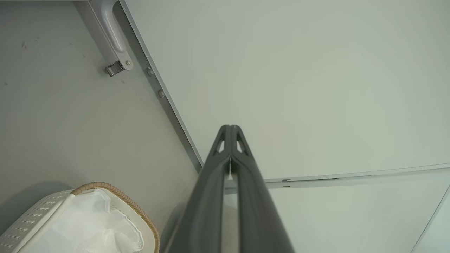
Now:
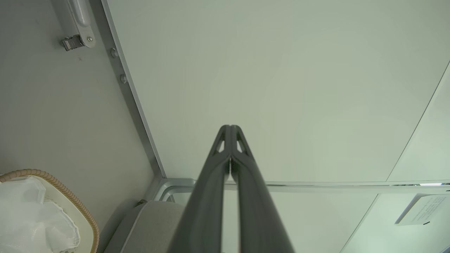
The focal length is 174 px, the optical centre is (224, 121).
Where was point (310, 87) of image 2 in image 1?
[352, 66]
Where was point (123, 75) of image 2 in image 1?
[160, 90]
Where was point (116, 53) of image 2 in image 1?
[151, 71]
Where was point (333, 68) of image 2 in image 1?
[375, 39]
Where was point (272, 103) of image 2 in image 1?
[310, 91]
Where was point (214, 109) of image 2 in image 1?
[249, 107]
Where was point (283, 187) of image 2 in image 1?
[336, 180]
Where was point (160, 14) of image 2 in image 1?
[184, 26]
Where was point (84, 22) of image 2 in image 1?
[121, 49]
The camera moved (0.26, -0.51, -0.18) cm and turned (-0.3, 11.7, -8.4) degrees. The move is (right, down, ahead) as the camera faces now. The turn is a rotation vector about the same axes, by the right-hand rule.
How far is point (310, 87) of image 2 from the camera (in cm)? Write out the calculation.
Match in image 1: (352, 66)
Lens distortion: small
With the camera's turn undone = (352, 66) rotated by (0.3, -11.7, 8.4) degrees = (310, 86)
Disparity in y = 86 - 87 = -1 px, too small to triangulate
Estimated depth ≈ 55.2 cm
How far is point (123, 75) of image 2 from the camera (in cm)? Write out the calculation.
Match in image 1: (160, 90)
Lens distortion: small
With the camera's turn undone = (160, 90) rotated by (0.3, -11.7, 8.4) degrees = (122, 73)
Disparity in y = 73 - 75 = -2 px, too small to triangulate
Estimated depth ≈ 66.3 cm
